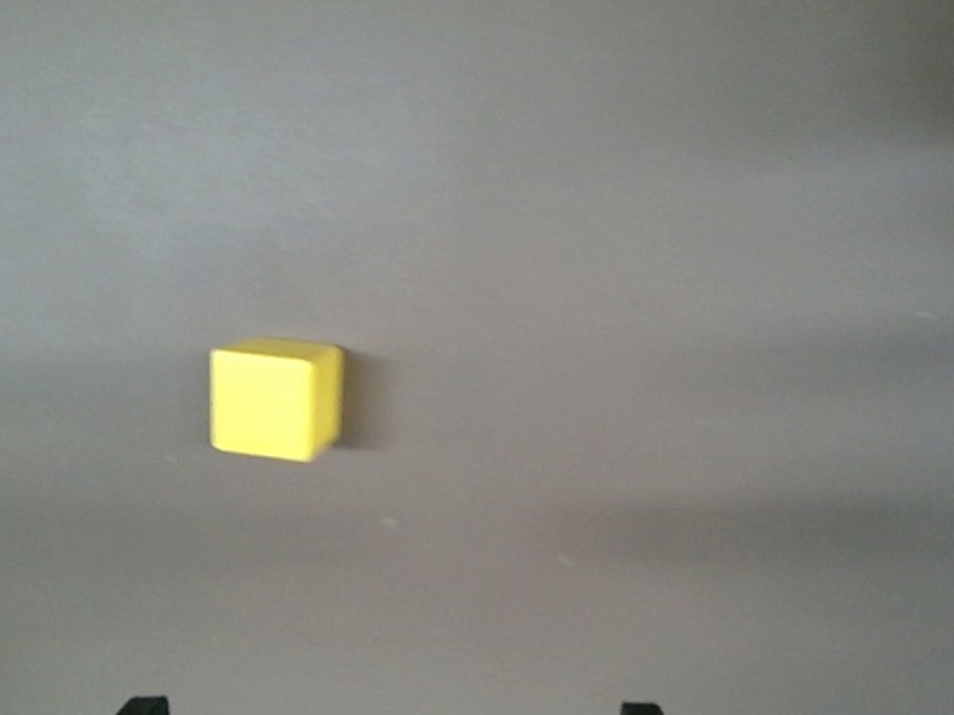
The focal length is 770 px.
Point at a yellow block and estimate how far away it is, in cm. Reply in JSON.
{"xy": [275, 386], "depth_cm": 35.5}
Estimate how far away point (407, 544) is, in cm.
42.3
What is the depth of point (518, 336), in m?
0.38
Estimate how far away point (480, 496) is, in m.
0.41
